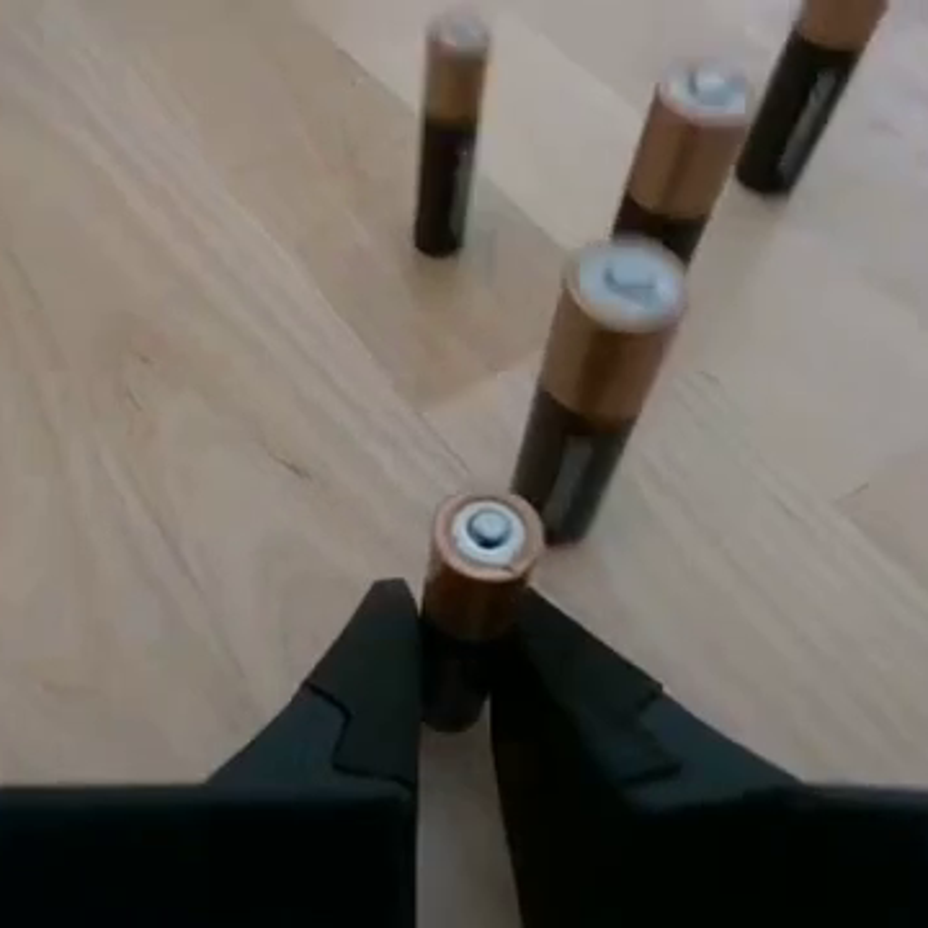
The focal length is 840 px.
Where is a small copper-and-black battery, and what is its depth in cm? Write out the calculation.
Pixel: (622, 300)
Edges: (541, 377), (643, 403)
Apparent size = √((643 - 541)² + (403 - 377)²) = 105 px
Actual size ≈ 1.2 cm
Depth = focal length · actual size / apparent size = 840 · 1.2 / 105 = 9.6 cm
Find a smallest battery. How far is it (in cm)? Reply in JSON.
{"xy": [457, 155], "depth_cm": 14.2}
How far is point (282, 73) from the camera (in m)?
0.194
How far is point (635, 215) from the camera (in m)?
0.123
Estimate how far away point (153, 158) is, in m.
0.175
